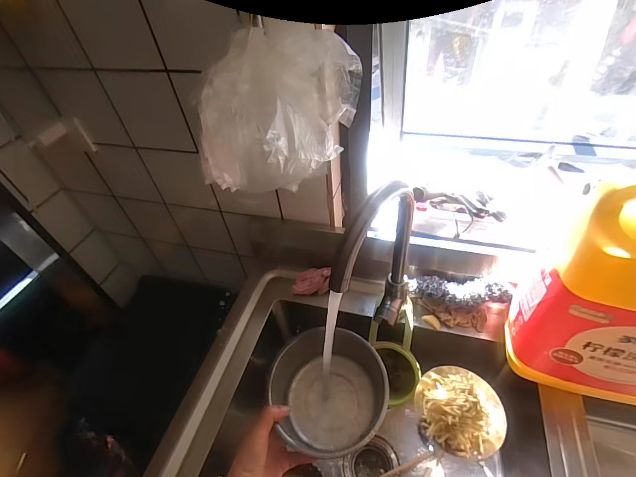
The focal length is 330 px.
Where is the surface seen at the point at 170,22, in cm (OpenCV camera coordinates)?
(-20.9, -30.7, 47.5)

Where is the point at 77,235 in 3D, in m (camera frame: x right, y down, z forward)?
(-0.627, -0.008, 0.872)

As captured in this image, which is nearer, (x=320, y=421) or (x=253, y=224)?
(x=320, y=421)

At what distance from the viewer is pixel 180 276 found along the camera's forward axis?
101.8 cm

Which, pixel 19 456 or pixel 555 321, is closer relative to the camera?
pixel 555 321

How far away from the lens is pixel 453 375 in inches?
20.43

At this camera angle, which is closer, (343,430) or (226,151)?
(226,151)

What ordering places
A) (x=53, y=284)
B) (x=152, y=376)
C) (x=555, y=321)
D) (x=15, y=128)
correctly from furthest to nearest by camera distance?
(x=53, y=284) > (x=152, y=376) > (x=15, y=128) > (x=555, y=321)

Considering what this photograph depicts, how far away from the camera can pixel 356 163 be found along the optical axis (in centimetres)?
61.0

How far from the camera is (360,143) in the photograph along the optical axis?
57.9 cm

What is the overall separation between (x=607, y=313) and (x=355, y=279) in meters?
0.411

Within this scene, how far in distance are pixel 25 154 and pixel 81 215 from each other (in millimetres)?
202

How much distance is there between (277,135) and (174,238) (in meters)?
0.613

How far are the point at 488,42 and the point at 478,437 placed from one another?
79.5 cm

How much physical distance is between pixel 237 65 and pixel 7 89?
552 millimetres

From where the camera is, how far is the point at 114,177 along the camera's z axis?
28.18 inches

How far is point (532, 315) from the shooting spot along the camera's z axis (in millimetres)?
469

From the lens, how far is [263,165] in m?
0.408

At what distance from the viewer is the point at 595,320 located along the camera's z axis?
40.1 centimetres

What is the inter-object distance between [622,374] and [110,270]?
1165 mm

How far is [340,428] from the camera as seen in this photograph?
496 millimetres

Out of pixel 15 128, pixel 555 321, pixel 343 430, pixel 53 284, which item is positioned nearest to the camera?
pixel 555 321

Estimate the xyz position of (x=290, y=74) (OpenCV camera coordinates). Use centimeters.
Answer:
(-3.4, -20.1, 41.0)
